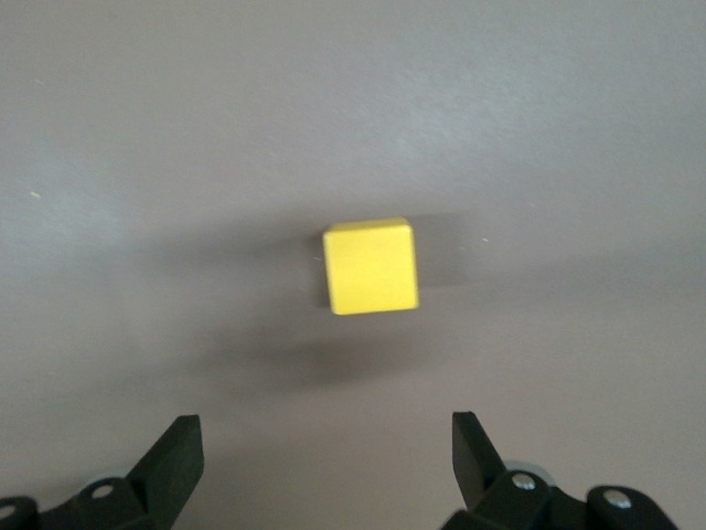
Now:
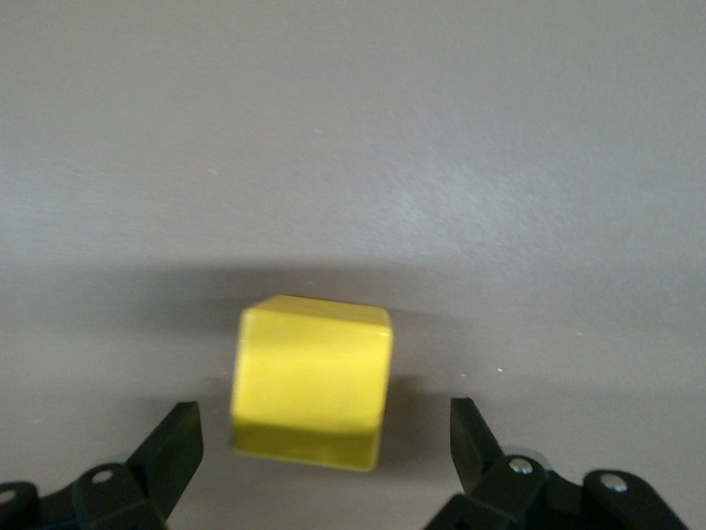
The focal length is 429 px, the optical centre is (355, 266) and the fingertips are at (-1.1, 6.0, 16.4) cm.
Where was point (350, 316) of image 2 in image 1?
[384, 224]
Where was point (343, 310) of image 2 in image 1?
[378, 222]
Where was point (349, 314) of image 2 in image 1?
[382, 223]
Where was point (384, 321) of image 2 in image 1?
[405, 223]
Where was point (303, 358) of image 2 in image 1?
[365, 260]
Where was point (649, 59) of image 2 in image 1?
out of view
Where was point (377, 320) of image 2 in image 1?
[401, 223]
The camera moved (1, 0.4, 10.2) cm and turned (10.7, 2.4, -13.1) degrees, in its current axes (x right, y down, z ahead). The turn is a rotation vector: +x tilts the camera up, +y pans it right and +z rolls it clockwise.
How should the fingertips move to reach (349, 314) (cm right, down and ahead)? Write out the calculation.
In image 1: (382, 223)
Lens distortion: small, but the point shifts too little to triangulate reliably
Depth ≈ 15.5 cm
Right of the camera = (x − centre x) × depth / focal length = (349 − 355) × 15.5 / 429 = -0.2 cm
Down from the camera = (y − centre y) × depth / focal length = (314 − 266) × 15.5 / 429 = 1.7 cm
Offset = (right, down, depth) − fingertips = (-0.2, 1.7, 15.5) − (-1.1, 6.0, 16.4) = (0.9, -4.3, -0.9) cm
Between the fingers? no
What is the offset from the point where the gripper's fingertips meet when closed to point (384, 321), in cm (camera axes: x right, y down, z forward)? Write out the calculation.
In image 1: (405, 223)
Lens distortion: small
Corrected for the turn = (405, 223) rotated by (-10.7, -2.4, 13.1) degrees = (386, 313)
Shift in y = 313 − 321 = -8 px, too small to triangulate
Depth ≈ 15.0 cm
Right of the camera = (x − centre x) × depth / focal length = (384 − 355) × 15.0 / 429 = 1.0 cm
Down from the camera = (y − centre y) × depth / focal length = (321 − 266) × 15.0 / 429 = 1.9 cm
Offset = (right, down, depth) − fingertips = (1.0, 1.9, 15.0) − (-1.1, 6.0, 16.4) = (2.1, -4.1, -1.4) cm
Between the fingers? no
